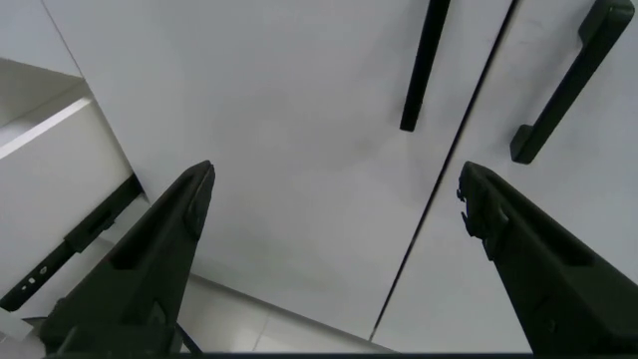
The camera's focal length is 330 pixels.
nearer the camera? point (249, 60) or point (530, 94)
point (530, 94)
Which one is deeper in the image, point (542, 217) or point (201, 297)?
point (201, 297)
Now determine: point (356, 211) or point (286, 106), which is farther from the camera?
point (356, 211)
